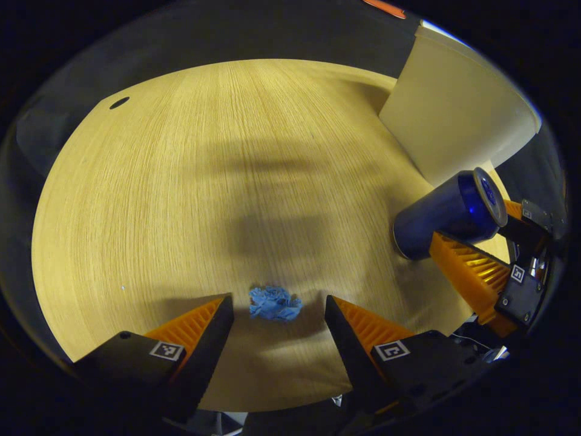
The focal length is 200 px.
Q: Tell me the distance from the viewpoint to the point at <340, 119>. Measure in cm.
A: 28.5 centimeters
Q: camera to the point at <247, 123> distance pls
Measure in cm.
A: 23.6 centimeters
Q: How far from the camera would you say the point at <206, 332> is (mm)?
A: 94 millimeters
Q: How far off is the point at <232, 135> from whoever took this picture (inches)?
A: 8.8 inches
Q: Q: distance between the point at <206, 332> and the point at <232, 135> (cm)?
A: 24.2 centimeters
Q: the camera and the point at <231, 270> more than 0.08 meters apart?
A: yes
